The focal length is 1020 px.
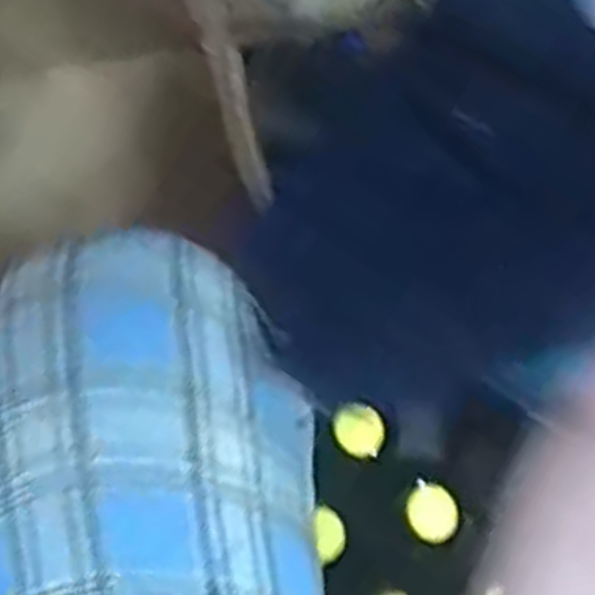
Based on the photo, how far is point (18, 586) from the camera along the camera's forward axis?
1.014 ft

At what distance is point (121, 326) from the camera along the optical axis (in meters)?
0.313

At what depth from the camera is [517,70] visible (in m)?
0.299

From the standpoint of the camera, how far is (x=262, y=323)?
13.72 inches

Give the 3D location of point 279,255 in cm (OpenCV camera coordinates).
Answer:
(-0.6, -1.5, 36.6)

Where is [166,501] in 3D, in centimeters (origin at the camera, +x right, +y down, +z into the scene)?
(-3.8, 5.8, 30.6)

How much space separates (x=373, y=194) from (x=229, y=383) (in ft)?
0.259

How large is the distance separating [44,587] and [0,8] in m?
0.559

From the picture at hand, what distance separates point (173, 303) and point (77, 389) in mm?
40

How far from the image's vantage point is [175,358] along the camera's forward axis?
0.315 metres

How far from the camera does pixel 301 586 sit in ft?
1.101

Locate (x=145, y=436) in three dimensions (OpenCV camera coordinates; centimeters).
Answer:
(-4.4, 4.0, 30.6)

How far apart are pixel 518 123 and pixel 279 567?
15.5 cm

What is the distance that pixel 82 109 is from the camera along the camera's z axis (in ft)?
2.767

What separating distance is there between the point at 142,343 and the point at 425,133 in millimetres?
112

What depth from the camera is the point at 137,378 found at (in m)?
0.308

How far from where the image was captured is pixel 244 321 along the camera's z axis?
0.341m

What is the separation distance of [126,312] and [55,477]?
2.04 inches

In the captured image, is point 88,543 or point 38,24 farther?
point 38,24
